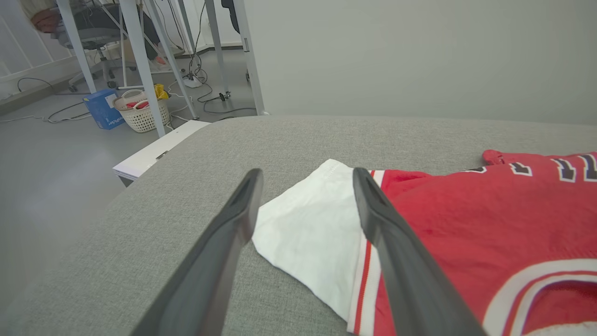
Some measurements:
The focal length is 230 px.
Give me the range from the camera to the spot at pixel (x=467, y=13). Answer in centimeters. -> 44.3 centimeters
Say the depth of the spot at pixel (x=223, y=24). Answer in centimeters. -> 265.3 centimeters
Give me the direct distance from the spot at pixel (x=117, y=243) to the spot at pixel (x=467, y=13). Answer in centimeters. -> 68.7 centimeters
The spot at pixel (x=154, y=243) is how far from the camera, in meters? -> 0.221 meters
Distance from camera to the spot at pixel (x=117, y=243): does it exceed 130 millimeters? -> Yes
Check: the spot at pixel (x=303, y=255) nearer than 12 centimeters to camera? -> No
